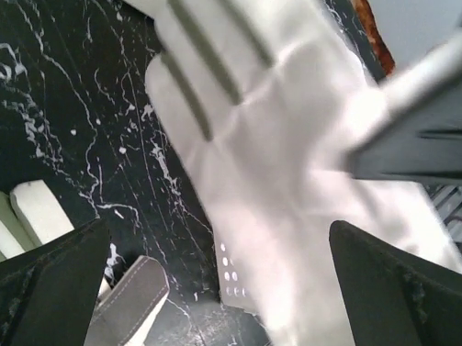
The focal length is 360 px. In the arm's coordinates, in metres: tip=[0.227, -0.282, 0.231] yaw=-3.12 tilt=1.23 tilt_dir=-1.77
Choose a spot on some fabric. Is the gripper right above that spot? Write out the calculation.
Fabric: pixel (263, 97)
Going straight down, the gripper lands at: (95, 263)
Error right in the picture: about 0.038 m
Error up in the picture: about 0.080 m
Picture right, in the arm's axes = (cos(yaw), sin(yaw)) = (cos(-3.12), sin(-3.12)) = (-1.000, -0.022)
Picture up, in the arm's axes = (-sin(yaw), cos(yaw)) = (0.022, -1.000)
Move = error right * picture right + error up * picture up = 0.038 * (-1.000, -0.022) + 0.080 * (0.022, -1.000) = (-0.036, -0.081) m
New position = tip + move = (0.227, -0.282) + (-0.036, -0.081) = (0.191, -0.363) m
Distance to move = sqrt((-0.036)^2 + (-0.081)^2) = 0.089 m
Lined up (within 0.02 m)? 0.089 >= 0.02, so no
